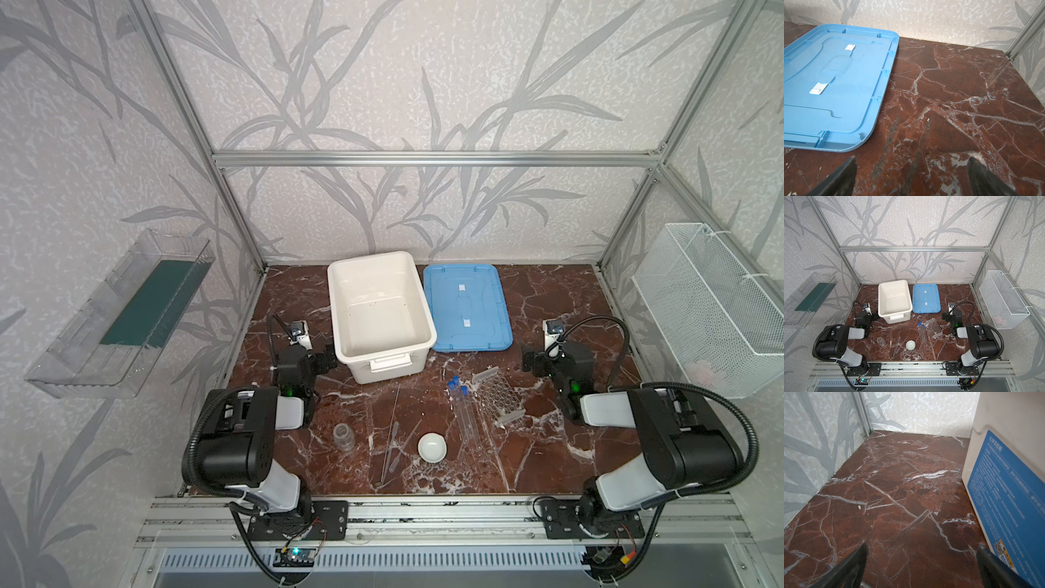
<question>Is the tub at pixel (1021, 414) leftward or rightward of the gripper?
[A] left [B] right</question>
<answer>B</answer>
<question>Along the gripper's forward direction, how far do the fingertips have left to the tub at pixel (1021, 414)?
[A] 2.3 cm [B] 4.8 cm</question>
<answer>B</answer>
